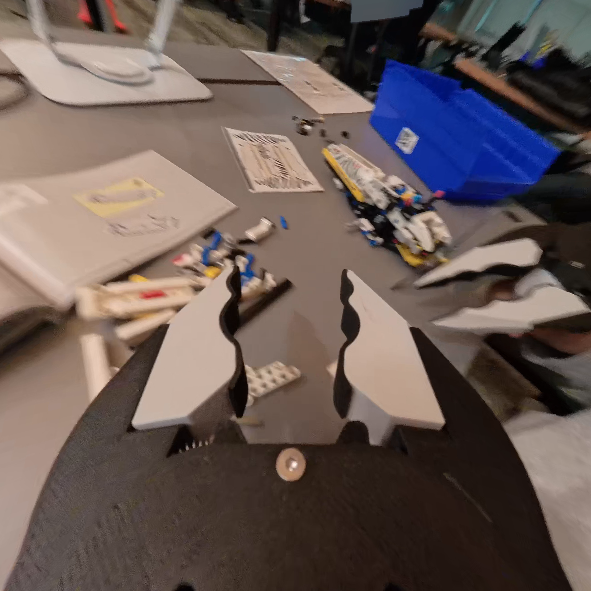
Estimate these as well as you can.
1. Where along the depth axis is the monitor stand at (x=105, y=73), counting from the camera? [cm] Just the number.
35
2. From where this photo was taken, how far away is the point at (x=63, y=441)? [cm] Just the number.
14
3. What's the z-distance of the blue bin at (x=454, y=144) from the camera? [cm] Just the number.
39
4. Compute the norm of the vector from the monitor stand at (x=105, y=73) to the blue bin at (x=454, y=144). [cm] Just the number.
52
